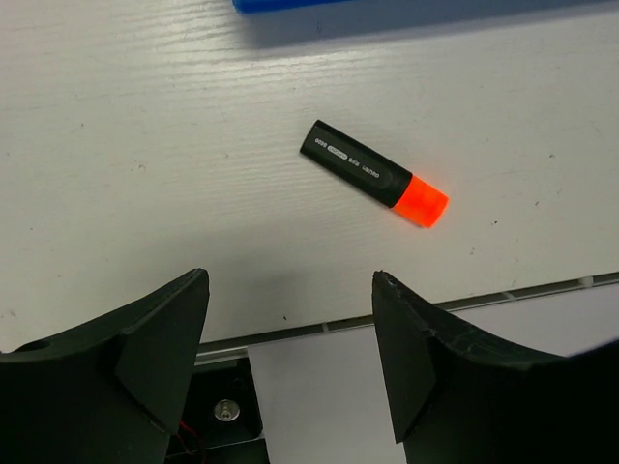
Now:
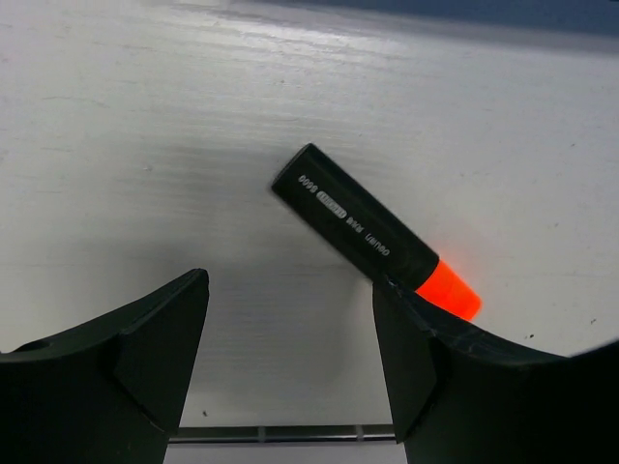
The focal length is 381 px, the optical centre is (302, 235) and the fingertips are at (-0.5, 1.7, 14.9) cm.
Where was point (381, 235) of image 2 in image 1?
[372, 165]
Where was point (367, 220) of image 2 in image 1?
[361, 158]
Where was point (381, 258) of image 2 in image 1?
[374, 179]
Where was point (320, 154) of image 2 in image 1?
[325, 124]
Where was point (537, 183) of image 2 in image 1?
[466, 115]
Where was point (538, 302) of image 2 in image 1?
[491, 196]
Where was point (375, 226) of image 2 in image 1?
[367, 161]
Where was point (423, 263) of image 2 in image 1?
[401, 178]
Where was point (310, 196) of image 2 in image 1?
[324, 150]
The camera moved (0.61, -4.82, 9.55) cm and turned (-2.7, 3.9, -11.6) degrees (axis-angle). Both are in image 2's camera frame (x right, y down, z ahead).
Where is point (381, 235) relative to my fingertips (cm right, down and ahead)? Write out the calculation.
Match in image 1: (372, 165)
Lens distortion: small
With the camera's turn undone = (372, 165) rotated by (2.7, -3.9, 11.6) degrees = (361, 160)
Shift in y = 160 - 235 = -75 px
Pixels from centre = 160 - 235 = -75 px
Depth = (focal length * move down - pixels from centre * move ahead) / shift = (381 * (-4.82) - (-75) * 9.55) / (-75) = (-1836.42 - (-716.25)) / (-75) = -1120.17 / (-75) = 14.9 cm
Right of the camera = (x - centre x) * depth / focal length = (381 - 302) * 14.9 / 381 = 3.1 cm
Down from the camera = (y - centre y) * depth / focal length = (235 - 235) * 14.9 / 381 = 0.0 cm
Offset = (right, down, depth) - fingertips = (3.1, 0.0, 14.9) - (-0.5, 1.7, 14.9) = (3.6, -1.7, 0.0) cm
Between the fingers? maybe
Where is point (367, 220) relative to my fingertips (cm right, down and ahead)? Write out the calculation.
Match in image 1: (361, 158)
Lens distortion: small
With the camera's turn undone = (361, 158) rotated by (2.7, -3.9, 11.6) degrees = (351, 151)
Shift in y = 151 - 220 = -69 px
Pixels from centre = 151 - 235 = -84 px
Depth = (focal length * move down - pixels from centre * move ahead) / shift = (381 * (-4.82) - (-84) * 9.55) / (-69) = (-1836.42 - (-802.2)) / (-69) = -1034.22 / (-69) = 15.0 cm
Right of the camera = (x - centre x) * depth / focal length = (367 - 302) * 15.0 / 381 = 2.6 cm
Down from the camera = (y - centre y) * depth / focal length = (220 - 235) * 15.0 / 381 = -0.6 cm
Offset = (right, down, depth) - fingertips = (2.6, -0.6, 15.0) - (-0.5, 1.7, 14.9) = (3.1, -2.3, 0.1) cm
Between the fingers? no
